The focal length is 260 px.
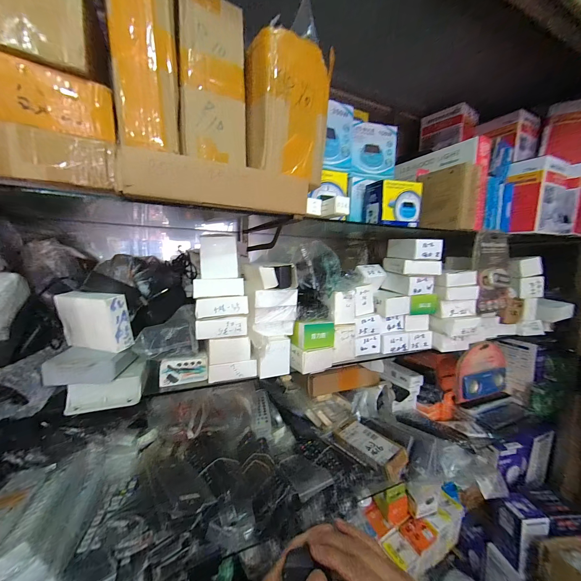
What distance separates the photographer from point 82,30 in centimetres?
26.8

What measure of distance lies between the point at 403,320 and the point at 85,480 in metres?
0.674

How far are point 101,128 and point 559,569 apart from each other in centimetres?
126.4

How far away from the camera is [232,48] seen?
374 mm

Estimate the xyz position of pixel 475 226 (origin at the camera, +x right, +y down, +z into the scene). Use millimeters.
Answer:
(419, -145, 581)

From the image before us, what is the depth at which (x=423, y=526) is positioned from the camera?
0.657 m

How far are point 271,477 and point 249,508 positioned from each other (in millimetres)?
74

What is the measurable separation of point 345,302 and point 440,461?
396 mm

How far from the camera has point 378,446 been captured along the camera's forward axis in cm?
53.6

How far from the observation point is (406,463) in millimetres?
518

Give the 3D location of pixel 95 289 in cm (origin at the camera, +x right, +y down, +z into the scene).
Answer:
(-27.6, -0.2, 36.4)

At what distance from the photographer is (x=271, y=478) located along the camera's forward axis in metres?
0.458

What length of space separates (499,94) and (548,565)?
1.291 m

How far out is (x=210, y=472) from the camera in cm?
43.5

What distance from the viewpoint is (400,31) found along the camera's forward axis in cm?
79.8

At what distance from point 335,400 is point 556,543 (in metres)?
0.688

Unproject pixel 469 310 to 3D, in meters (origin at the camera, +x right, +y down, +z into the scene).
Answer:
(0.394, 0.044, 0.565)

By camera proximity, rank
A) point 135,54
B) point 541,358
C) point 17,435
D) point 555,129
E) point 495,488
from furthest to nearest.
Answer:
point 541,358 > point 555,129 > point 495,488 > point 17,435 > point 135,54

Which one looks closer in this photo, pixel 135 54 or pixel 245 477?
pixel 135 54

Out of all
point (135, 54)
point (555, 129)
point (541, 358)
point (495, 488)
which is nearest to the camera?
point (135, 54)

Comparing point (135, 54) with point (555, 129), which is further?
point (555, 129)

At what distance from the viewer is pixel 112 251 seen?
2.527ft

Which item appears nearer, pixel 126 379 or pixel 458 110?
pixel 126 379
